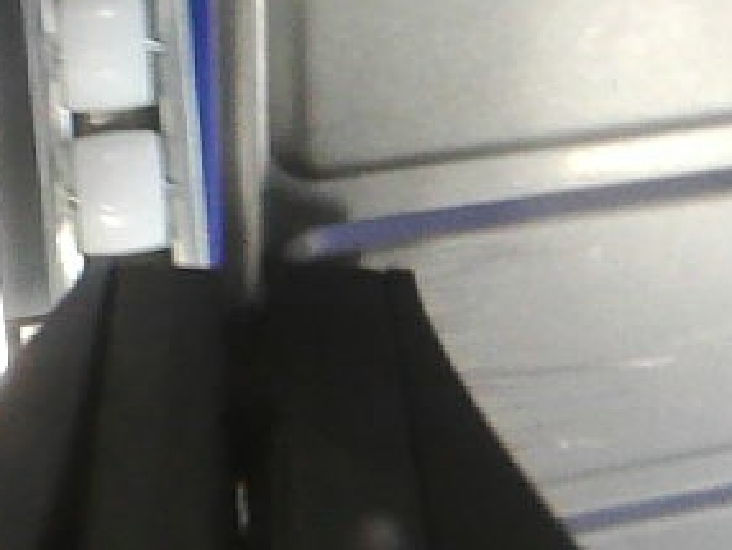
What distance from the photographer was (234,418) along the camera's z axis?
0.303ft

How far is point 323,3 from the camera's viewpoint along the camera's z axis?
0.116 meters

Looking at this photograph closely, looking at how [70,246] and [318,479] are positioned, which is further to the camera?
[70,246]

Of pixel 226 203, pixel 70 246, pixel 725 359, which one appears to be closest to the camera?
pixel 226 203

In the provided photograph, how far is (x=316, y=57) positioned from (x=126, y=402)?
41 mm

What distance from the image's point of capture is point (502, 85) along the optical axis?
0.412 feet

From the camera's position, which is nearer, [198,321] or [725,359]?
[198,321]

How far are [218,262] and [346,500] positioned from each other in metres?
0.036

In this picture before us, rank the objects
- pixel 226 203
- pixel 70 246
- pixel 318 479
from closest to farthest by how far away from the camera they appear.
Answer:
pixel 318 479 < pixel 226 203 < pixel 70 246

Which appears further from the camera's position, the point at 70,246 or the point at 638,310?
the point at 70,246

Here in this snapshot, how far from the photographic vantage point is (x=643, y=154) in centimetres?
13.5

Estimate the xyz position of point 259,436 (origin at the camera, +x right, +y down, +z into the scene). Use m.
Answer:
(-0.007, 0.011, 0.089)

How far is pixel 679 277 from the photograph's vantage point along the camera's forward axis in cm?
14.2

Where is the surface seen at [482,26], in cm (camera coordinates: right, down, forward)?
(1.1, -2.4, 12.3)

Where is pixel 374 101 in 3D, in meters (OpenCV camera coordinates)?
(0.001, -0.017, 0.121)

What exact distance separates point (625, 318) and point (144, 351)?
0.062 m

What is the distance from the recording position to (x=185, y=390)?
3.67 inches

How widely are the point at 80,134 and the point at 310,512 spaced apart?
0.235 m

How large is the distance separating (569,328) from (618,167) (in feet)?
0.058

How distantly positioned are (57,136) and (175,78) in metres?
0.032

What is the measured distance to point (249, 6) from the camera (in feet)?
0.374

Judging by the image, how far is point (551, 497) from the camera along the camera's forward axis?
0.469 feet

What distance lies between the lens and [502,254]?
0.132 metres
